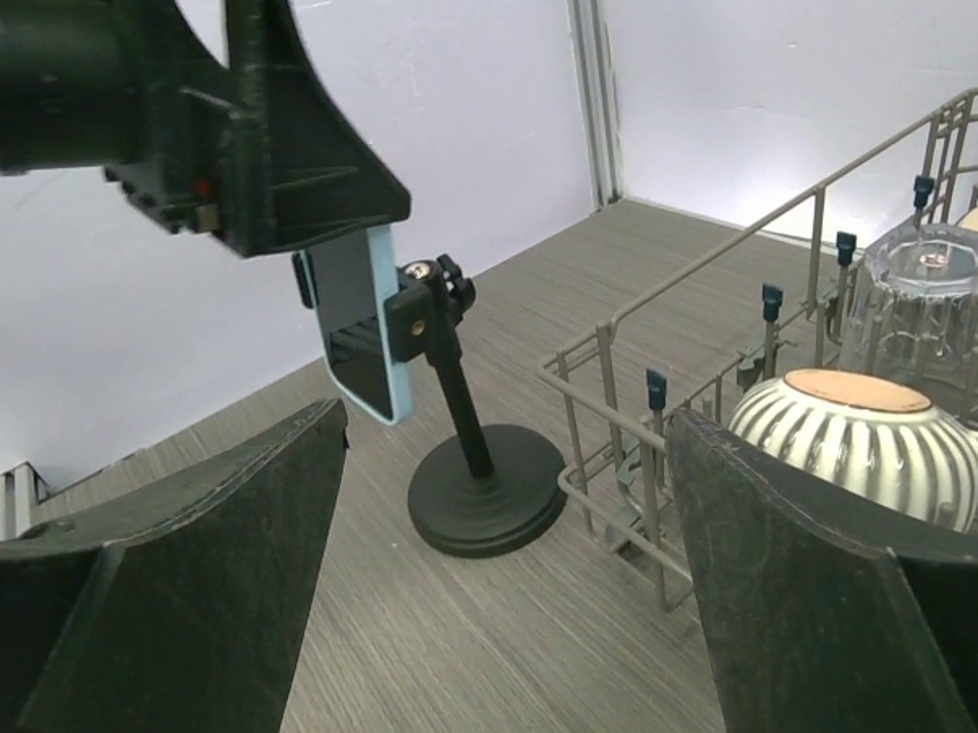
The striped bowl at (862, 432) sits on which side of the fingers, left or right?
right

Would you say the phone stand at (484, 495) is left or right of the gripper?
left

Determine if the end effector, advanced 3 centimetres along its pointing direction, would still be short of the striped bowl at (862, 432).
yes

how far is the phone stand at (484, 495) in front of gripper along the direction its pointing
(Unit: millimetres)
114 millimetres

